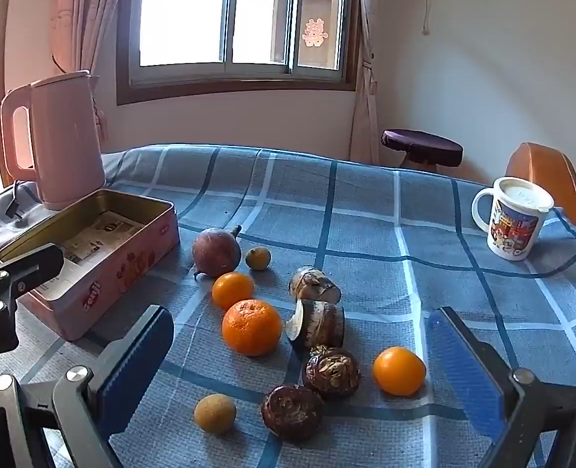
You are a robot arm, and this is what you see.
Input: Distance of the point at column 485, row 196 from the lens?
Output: ~39.9 cm
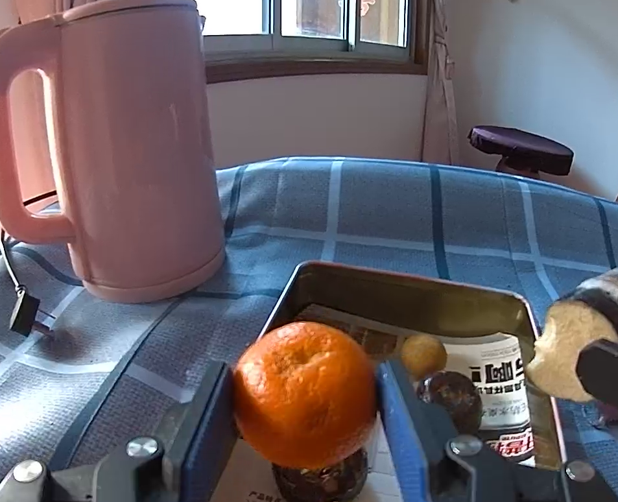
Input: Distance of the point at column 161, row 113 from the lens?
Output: ~25.2 cm
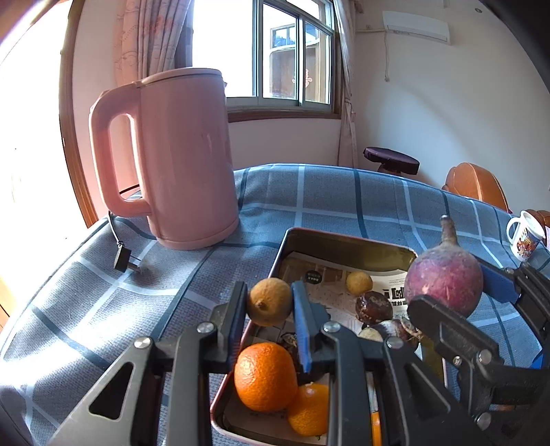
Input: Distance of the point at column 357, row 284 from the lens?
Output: ~18.9 cm
